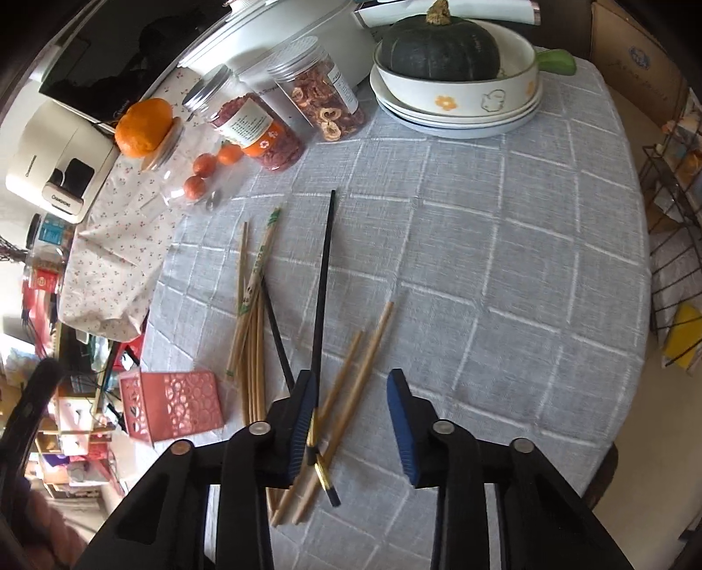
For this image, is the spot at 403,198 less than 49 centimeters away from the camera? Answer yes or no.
Yes
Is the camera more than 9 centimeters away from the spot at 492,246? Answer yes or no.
Yes
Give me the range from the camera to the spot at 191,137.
Approx. 23.8 centimeters
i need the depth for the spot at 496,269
Approx. 17.7 centimeters
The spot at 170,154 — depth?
Approx. 22.7 centimeters
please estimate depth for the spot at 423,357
Approx. 19.1 centimeters
